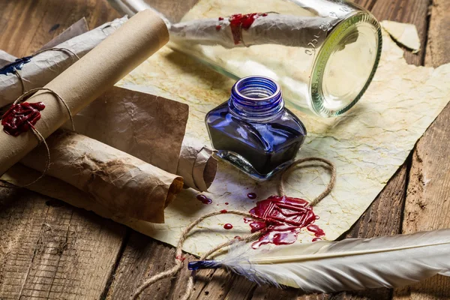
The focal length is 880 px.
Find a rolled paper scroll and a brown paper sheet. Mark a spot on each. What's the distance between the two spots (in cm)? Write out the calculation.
Rolled paper scroll: pixel (253, 30), depth ~ 62.7 cm
Brown paper sheet: pixel (107, 175), depth ~ 54.9 cm
Offset in the image plane ~ 13.7 cm
Depth offset = 62.7 - 54.9 = 7.8 cm
Straight-line distance = sqrt(offset in the image plane**2 + depth offset**2) = sqrt(13.7**2 + 7.8**2) = 15.8 cm
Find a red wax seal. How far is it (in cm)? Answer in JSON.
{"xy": [282, 220], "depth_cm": 55.2}
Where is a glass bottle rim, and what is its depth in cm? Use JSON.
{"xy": [326, 55], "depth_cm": 59.6}
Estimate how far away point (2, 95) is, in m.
0.594
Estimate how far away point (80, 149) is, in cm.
56.5
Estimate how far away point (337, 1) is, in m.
0.617
